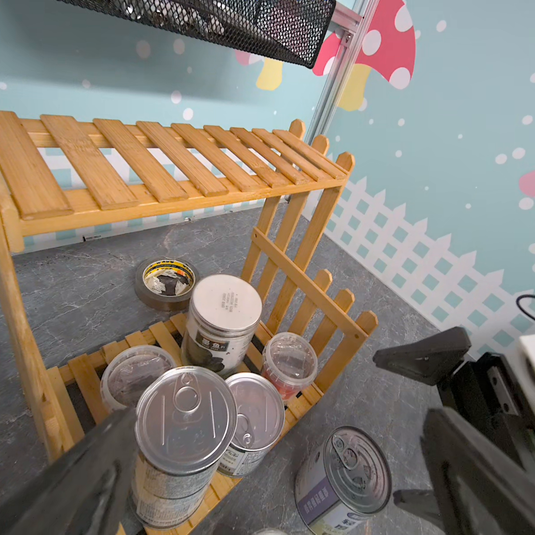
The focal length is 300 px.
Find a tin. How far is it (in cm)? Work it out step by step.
Pixel: (346, 478)
Edge pixels: (297, 508), (383, 453)
Apparent size = √((383 - 297)² + (508 - 453)²) = 102 px
Actual size ≈ 10.7 cm
Depth = focal length · actual size / apparent size = 300 · 10.7 / 102 = 31.5 cm
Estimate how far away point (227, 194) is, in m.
0.208
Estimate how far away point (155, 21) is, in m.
0.281
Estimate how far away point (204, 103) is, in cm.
56.7
